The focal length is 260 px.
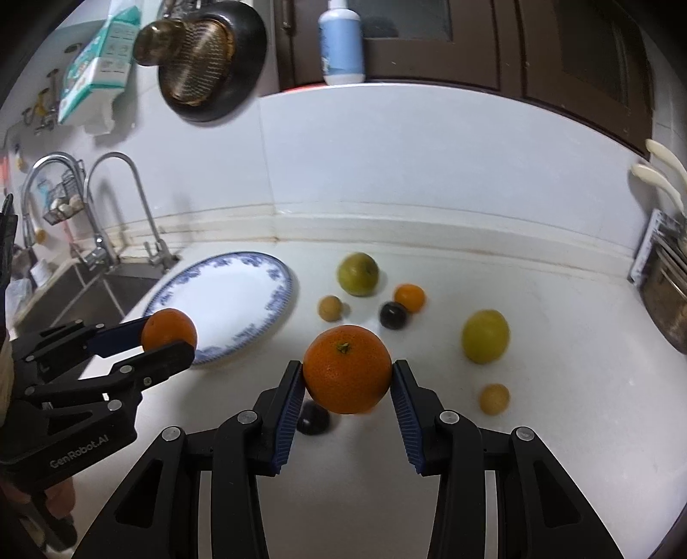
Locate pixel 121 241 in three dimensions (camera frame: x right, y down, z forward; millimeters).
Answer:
(-643, -156, 541)

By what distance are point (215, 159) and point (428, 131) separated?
35.1 centimetres

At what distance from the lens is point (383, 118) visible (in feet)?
0.983

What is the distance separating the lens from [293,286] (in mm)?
337

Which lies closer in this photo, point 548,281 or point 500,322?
point 500,322

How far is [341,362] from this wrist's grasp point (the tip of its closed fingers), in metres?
0.027

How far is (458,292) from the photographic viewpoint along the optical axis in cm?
30.9

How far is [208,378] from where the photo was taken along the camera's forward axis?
22.9cm

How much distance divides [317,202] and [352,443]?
1.133ft

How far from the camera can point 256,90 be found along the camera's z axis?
0.294 m

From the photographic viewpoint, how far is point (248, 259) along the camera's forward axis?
0.379 metres

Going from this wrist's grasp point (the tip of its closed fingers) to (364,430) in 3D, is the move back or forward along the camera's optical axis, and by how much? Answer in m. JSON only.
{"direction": "forward", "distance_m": 0.059}

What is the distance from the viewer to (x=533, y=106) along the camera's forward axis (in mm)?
226

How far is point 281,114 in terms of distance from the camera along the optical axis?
0.317 m

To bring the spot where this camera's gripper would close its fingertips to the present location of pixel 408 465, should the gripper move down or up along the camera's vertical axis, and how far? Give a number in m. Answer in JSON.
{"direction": "down", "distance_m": 0.088}

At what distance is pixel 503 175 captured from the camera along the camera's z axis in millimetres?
307

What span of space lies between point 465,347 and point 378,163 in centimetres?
27.3

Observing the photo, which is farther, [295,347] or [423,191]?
[423,191]

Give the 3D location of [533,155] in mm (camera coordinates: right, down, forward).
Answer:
(270, -202, 272)

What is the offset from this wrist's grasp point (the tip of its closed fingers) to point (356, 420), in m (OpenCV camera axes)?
(0.006, 0.063, 0.066)

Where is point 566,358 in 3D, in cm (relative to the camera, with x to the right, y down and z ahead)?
(24.1, 6.8, 21.2)

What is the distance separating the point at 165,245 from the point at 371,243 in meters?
0.385

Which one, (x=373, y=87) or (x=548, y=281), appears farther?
(x=548, y=281)

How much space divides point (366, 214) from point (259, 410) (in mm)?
358

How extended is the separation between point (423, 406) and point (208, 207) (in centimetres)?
51.2

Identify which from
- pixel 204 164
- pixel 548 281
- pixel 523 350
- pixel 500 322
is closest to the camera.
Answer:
pixel 500 322

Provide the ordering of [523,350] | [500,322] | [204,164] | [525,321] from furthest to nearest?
1. [204,164]
2. [525,321]
3. [523,350]
4. [500,322]
